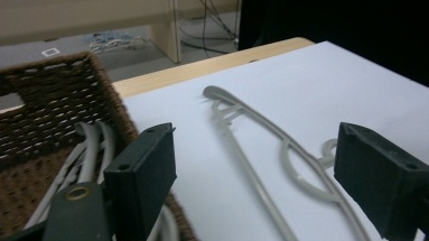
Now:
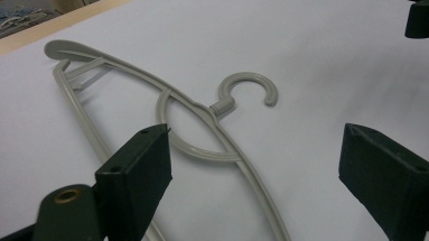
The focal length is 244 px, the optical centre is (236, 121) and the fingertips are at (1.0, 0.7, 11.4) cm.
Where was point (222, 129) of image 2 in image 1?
[328, 176]
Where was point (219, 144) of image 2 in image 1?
[325, 187]
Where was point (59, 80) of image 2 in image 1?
[217, 114]
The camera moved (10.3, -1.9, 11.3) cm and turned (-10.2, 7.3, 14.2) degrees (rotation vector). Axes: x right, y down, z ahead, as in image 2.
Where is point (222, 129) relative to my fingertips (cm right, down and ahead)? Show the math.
In image 1: (328, 176)
Lens distortion: small
With the camera's turn undone = (328, 176) rotated by (10.2, -7.3, -14.2) degrees = (298, 112)
Shift in x = 298 - 222 = 76 px
Pixels from centre = 298 - 236 = 62 px
Depth = (focal length · move right - pixels from centre · move ahead) / shift = (244 · 10.3 - 62 · 11.3) / 76 = (2513.2 - 700.6) / 76 = 1812.6 / 76 = 23.8 cm
Right of the camera = (x - centre x) · depth / focal length = (222 - 236) · 23.8 / 244 = -1.4 cm
Down from the camera = (y - centre y) · depth / focal length = (129 - 121) · 23.8 / 244 = 0.8 cm
Offset = (right, down, depth) - fingertips = (-1.4, 0.8, 23.8) - (1.0, 0.7, 11.4) = (-2.4, 0.1, 12.4) cm
Between the fingers? no
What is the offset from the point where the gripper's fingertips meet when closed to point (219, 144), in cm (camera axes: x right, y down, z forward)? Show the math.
In image 1: (325, 187)
Lens distortion: small
With the camera's turn undone = (325, 187) rotated by (10.2, -7.3, -14.2) degrees = (297, 122)
Shift in x = 297 - 219 = 78 px
Pixels from centre = 297 - 236 = 61 px
Depth = (focal length · move right - pixels from centre · move ahead) / shift = (244 · 10.3 - 61 · 11.3) / 78 = (2513.2 - 689.3) / 78 = 1823.9 / 78 = 23.4 cm
Right of the camera = (x - centre x) · depth / focal length = (219 - 236) · 23.4 / 244 = -1.6 cm
Down from the camera = (y - centre y) · depth / focal length = (144 - 121) · 23.4 / 244 = 2.2 cm
Offset = (right, down, depth) - fingertips = (-1.6, 2.2, 23.4) - (1.0, 0.7, 11.4) = (-2.6, 1.5, 12.0) cm
Between the fingers? no
